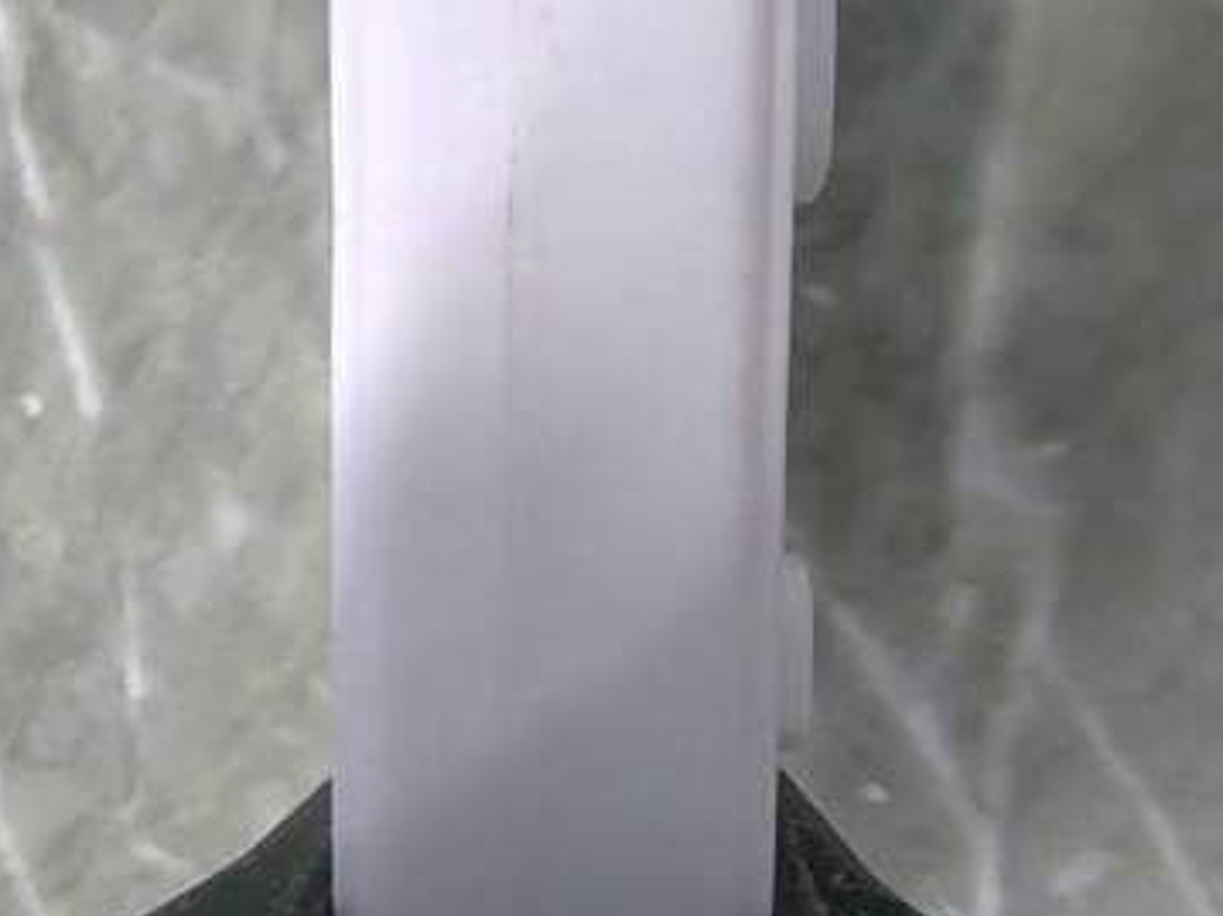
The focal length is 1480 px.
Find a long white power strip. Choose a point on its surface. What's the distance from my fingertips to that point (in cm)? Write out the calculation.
Where the fingertips would meet: pixel (584, 784), depth ~ 14.9 cm
Long white power strip: pixel (572, 158), depth ~ 9.5 cm
Forward = object depth - fingertip depth = 9.5 - 14.9 = -5.4 cm
Right of the fingertips ~ 0.1 cm
Down from the fingertips ~ -4.6 cm
Total distance = sqrt(forward**2 + right**2 + down**2) = sqrt((-5.4)**2 + 0.1**2 + (-4.6)**2) = 7.1 cm
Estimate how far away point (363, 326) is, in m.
0.10
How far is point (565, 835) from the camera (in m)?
0.10
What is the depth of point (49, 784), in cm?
23.8
